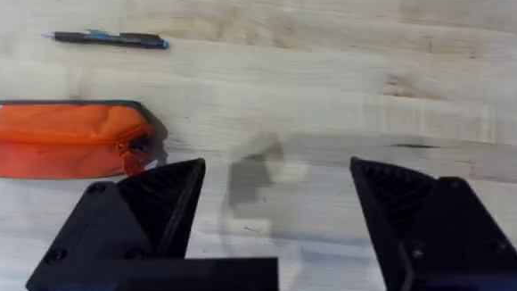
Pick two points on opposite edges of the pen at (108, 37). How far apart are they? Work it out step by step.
Actual size ≈ 14.2 cm
Edge pixels: (49, 33), (167, 42)
Apparent size = √((167 − 49)² + (42 − 33)²) = 118 px
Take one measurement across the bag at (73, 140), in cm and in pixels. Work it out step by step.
Actual size ≈ 7.9 cm
Edge pixels: (73, 102), (73, 178)
Apparent size = 178 − 102 = 76 px
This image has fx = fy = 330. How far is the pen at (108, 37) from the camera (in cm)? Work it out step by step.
Depth = focal length × actual size / apparent size = 330 × 14.2 / 118 = 39.7 cm
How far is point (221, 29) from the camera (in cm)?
39.5
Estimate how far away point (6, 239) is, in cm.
37.3
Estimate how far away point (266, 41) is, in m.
0.40
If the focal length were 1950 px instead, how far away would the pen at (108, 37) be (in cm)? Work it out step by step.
Depth = focal length × actual size / apparent size = 1950 × 14.2 / 118 = 234.7 cm
